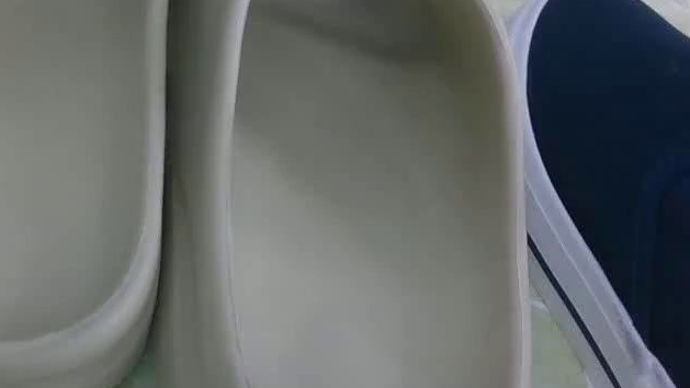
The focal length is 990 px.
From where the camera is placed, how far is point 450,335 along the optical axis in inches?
9.83

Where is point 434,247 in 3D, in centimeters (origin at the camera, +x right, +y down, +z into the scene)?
(2.4, 1.4, 27.1)

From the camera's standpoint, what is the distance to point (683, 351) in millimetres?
264

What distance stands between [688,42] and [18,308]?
222mm

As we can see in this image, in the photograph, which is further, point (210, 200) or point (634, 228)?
point (634, 228)

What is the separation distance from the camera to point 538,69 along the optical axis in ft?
1.097

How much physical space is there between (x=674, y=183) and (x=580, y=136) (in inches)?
1.50

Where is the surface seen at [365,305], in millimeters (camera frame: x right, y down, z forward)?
(5, 28, 250)

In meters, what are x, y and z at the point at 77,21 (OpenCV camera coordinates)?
(-0.076, -0.049, 0.277)

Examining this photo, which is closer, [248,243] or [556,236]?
[248,243]

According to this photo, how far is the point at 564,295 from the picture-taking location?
0.981 feet

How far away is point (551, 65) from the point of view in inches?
13.10

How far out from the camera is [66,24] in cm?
27.6

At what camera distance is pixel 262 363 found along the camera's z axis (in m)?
0.223

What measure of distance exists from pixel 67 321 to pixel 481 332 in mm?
103

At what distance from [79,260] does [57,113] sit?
5.2 cm

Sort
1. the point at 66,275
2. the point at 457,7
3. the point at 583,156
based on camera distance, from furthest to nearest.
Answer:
the point at 583,156
the point at 457,7
the point at 66,275

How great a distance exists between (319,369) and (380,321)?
2.5 centimetres

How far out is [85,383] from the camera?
0.671 feet

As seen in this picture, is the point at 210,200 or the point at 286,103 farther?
the point at 286,103

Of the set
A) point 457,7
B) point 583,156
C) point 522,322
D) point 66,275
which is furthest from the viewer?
point 583,156

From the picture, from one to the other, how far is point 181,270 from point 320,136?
81 mm

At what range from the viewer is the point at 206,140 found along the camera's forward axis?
23.6cm
